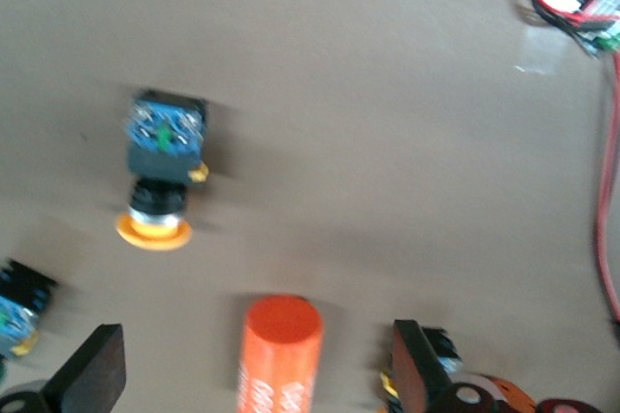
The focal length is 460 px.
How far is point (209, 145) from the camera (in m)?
0.254
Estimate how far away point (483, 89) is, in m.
0.247
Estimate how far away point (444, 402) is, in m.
0.102
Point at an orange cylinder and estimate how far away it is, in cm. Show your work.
Pixel: (282, 340)
Edge pixels: (241, 363), (316, 371)
Size in the image = √((316 − 241)² + (371 − 363)²) = 75 px
True size ≈ 4.5 cm
Depth = focal length × true size / size in the image = 460 × 4.5 / 75 = 27.6 cm
